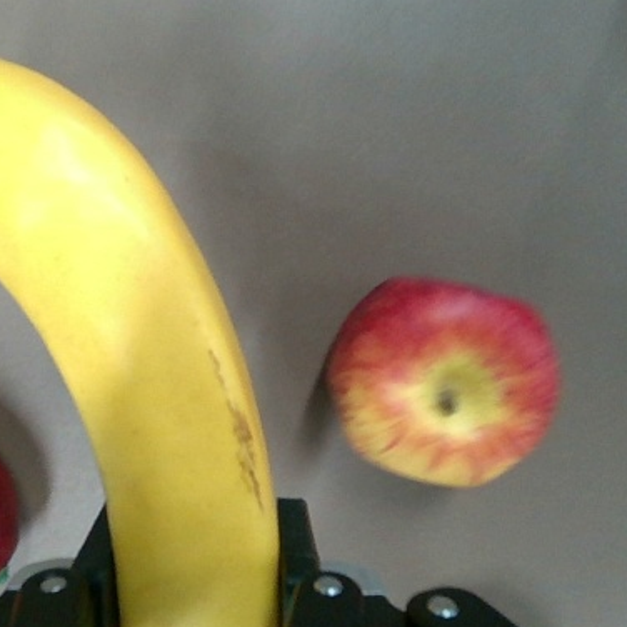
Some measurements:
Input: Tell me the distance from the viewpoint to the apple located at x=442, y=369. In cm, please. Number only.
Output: 19.4
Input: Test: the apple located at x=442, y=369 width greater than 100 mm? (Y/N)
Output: N.
